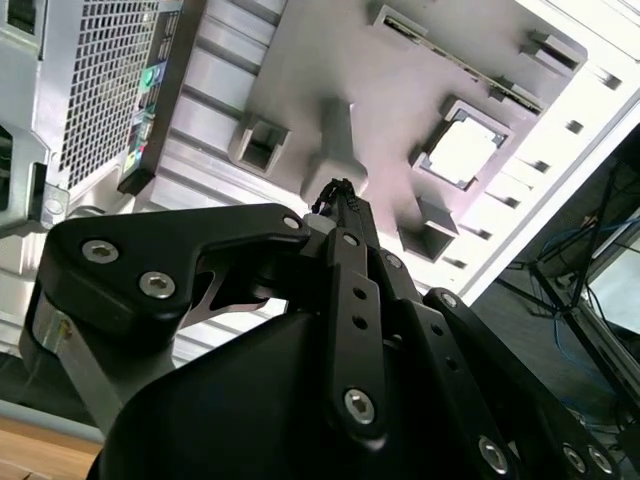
Looking through the camera, the spot at pixel (471, 434) is about 2.7 inches away.
Along the camera's viewing axis, the spot at pixel (328, 401) is 2.5 inches out.
Relative to the camera, the spot at pixel (25, 420) sits at a depth of 32.5 inches.
